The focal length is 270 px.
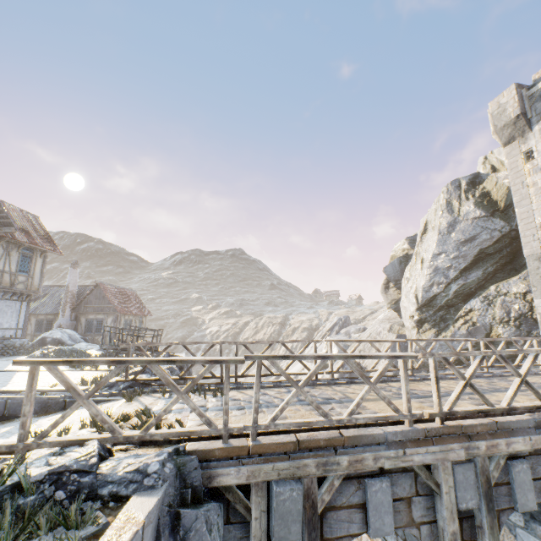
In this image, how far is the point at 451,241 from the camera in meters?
19.2

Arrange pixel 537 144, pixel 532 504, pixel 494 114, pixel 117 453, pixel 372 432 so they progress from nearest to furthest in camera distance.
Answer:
1. pixel 117 453
2. pixel 372 432
3. pixel 532 504
4. pixel 537 144
5. pixel 494 114

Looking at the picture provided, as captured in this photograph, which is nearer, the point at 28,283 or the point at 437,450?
the point at 437,450

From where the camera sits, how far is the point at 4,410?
22.0 ft

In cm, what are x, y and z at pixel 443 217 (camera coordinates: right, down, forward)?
(1292, -395, 2022)

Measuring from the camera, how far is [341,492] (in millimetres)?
4113

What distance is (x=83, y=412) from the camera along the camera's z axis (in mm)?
6141

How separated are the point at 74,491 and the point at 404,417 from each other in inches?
178

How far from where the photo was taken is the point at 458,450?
4410 mm

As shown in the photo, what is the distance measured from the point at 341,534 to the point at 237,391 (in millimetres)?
3755

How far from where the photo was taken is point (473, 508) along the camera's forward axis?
4.48 m

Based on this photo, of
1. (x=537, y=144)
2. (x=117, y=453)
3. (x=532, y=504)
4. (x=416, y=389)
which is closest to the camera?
(x=117, y=453)

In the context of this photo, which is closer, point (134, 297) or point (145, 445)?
point (145, 445)

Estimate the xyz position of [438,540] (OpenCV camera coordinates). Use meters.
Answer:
(2.65, 4.26, 4.27)

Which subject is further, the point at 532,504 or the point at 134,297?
the point at 134,297

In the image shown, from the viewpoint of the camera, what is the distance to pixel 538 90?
14008mm

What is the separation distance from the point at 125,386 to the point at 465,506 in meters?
7.59

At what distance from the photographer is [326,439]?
4043mm

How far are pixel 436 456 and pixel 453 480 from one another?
1.71 ft

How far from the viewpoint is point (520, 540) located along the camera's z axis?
18.8 ft

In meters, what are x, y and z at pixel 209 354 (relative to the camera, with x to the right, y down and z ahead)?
(-11.67, 16.01, 51.50)

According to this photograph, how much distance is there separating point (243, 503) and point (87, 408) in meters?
2.48

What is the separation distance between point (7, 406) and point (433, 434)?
31.2ft
